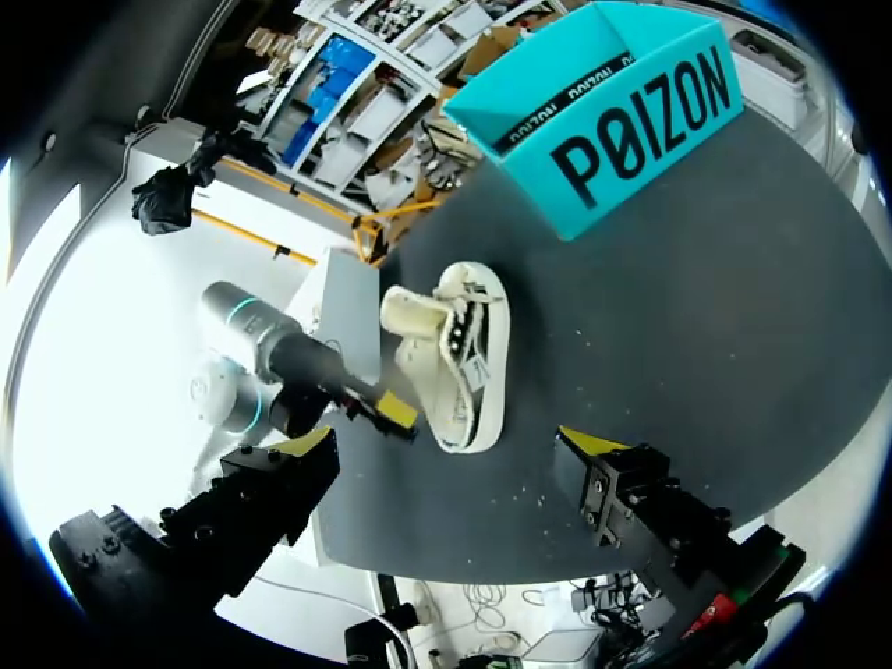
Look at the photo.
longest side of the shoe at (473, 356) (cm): 21
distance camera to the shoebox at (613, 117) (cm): 20
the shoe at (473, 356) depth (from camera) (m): 0.34
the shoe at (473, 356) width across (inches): 5
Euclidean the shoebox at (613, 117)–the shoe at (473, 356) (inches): 12
